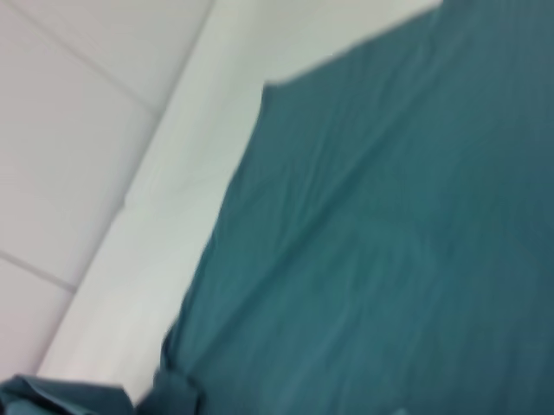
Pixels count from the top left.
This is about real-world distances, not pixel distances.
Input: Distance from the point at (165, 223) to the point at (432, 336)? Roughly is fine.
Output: 0.54 m
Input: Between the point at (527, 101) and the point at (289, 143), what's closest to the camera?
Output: The point at (527, 101)
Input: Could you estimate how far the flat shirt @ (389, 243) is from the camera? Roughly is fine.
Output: 0.43 m
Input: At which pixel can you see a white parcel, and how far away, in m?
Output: I can't tell, because I don't see any white parcel.
